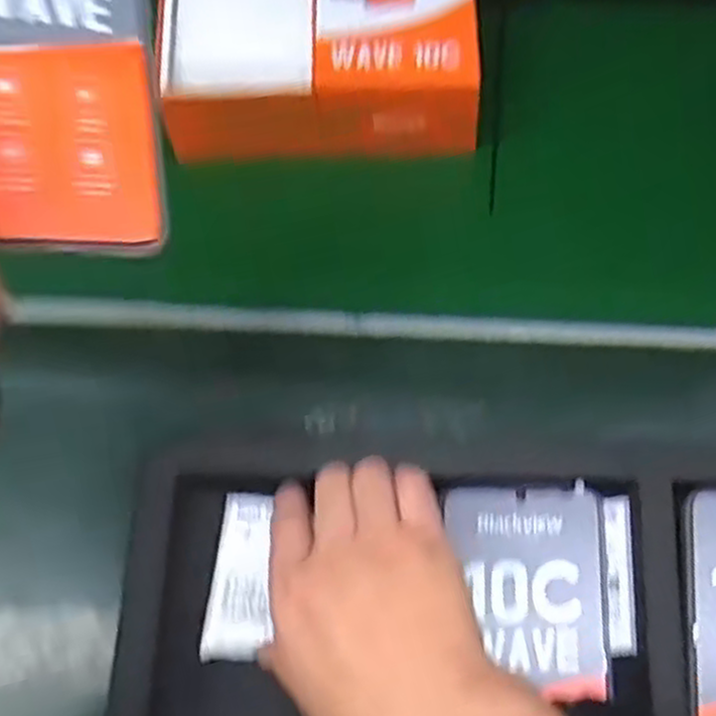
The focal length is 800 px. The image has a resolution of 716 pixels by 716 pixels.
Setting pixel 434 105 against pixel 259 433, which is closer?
pixel 259 433

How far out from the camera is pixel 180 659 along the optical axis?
355 mm

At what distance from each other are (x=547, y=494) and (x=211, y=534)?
0.162 m

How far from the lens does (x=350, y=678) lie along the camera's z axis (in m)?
0.276

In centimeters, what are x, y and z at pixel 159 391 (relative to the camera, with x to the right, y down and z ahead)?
(-11.0, 2.3, 47.1)

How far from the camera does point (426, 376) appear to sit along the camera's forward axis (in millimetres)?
475

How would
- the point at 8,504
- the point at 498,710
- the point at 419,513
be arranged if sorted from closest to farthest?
the point at 498,710
the point at 419,513
the point at 8,504

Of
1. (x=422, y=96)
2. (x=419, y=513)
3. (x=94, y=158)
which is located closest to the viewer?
(x=419, y=513)

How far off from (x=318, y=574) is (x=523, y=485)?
117 mm

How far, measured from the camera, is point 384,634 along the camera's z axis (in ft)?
0.917

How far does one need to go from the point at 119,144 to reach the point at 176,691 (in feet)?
0.757

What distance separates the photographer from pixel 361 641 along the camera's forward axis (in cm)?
28.1

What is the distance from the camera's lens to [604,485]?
36.7 cm

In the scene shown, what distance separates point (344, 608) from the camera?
29.0cm

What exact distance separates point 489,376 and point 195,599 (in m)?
0.207

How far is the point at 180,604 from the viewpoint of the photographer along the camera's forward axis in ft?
1.203

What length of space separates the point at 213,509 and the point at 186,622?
56 millimetres

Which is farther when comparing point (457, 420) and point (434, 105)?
point (434, 105)

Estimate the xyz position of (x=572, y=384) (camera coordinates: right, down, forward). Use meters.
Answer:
(0.124, 0.017, 0.457)

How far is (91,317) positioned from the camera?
477mm

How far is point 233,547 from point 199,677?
0.062 m

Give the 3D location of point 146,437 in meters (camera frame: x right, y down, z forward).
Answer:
(-0.116, 0.048, 0.460)

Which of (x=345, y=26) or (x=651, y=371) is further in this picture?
(x=345, y=26)
